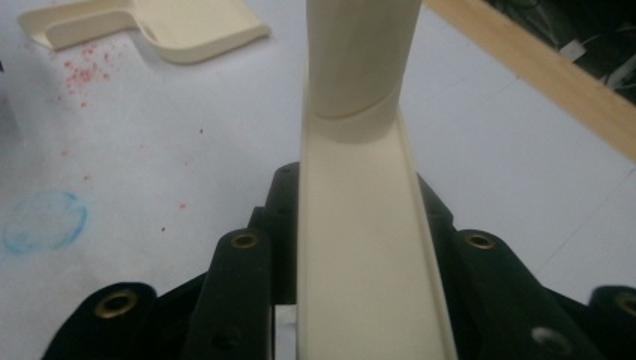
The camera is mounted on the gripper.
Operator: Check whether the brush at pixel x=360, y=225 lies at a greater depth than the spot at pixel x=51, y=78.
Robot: No.
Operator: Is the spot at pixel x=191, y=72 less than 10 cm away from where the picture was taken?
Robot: No.
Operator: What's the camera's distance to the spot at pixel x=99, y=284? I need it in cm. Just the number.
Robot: 19.4
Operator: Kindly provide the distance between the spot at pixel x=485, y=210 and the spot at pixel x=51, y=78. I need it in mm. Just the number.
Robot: 358
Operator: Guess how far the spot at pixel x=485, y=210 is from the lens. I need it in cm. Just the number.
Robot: 23.8
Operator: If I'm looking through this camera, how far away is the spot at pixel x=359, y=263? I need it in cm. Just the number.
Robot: 7.2
